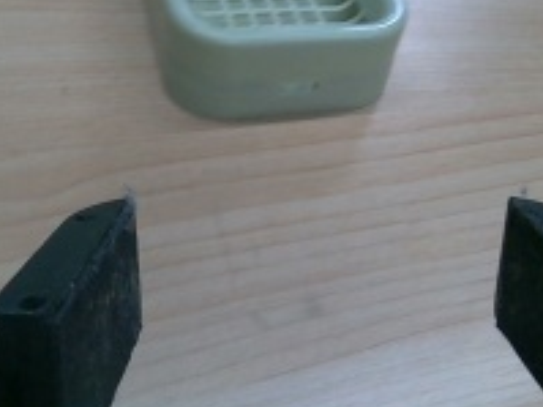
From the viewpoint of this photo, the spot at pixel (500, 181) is 21.3 centimetres away.
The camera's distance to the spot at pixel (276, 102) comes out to 20.7 centimetres.
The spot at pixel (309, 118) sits 21.6 centimetres from the camera.
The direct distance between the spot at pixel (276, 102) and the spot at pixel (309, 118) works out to 1.6 centimetres.
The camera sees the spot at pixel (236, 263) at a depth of 17.7 centimetres.
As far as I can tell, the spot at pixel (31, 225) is 17.3 centimetres from the camera.
